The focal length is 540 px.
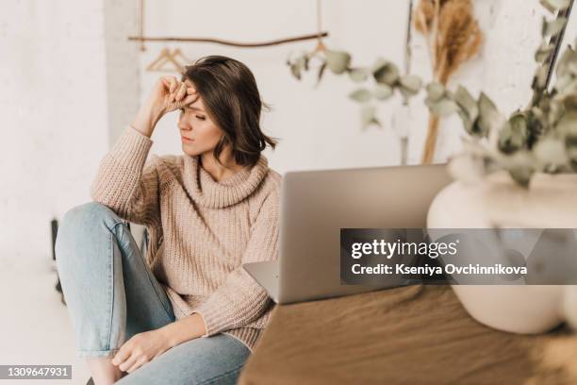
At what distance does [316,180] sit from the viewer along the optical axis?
2.25 ft

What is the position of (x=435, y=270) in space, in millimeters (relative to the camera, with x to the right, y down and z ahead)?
(199, 106, 735)

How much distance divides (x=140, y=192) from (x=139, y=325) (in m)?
0.30

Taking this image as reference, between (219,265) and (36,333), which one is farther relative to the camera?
(36,333)

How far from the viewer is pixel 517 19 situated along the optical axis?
1599 mm

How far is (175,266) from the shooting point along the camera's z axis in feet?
4.13

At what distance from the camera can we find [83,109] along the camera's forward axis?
2.40 m

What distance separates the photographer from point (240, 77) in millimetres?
1314

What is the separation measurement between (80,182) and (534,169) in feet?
7.56

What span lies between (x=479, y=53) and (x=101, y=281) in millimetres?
1936

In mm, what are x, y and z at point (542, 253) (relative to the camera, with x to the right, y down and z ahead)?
(272, 65, 579)

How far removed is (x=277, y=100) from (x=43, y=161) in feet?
3.79

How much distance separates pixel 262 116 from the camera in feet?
8.16

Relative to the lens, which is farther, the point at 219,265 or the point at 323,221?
the point at 219,265

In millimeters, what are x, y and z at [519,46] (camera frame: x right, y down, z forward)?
(659, -416, 1545)

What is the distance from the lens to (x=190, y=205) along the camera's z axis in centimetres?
129

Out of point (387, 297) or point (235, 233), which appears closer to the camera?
point (387, 297)

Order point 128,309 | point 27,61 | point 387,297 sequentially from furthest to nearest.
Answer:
1. point 27,61
2. point 128,309
3. point 387,297

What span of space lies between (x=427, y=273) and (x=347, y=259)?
12 cm

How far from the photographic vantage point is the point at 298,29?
2.52 metres

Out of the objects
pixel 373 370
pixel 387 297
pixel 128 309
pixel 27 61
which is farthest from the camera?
pixel 27 61

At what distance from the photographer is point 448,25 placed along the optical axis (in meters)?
2.26

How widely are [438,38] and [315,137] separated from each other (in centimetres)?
70
